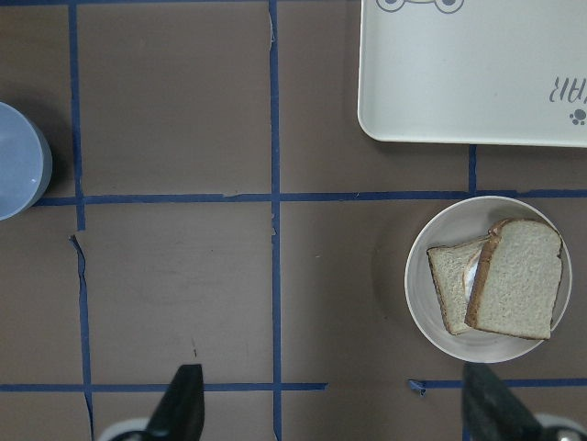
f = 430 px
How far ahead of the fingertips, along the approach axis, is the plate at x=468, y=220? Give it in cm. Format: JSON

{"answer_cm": 35.9}

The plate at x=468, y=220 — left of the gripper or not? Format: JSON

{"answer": false}

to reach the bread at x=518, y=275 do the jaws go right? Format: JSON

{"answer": true}

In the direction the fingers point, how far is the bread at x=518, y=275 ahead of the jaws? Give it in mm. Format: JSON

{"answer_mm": 316}

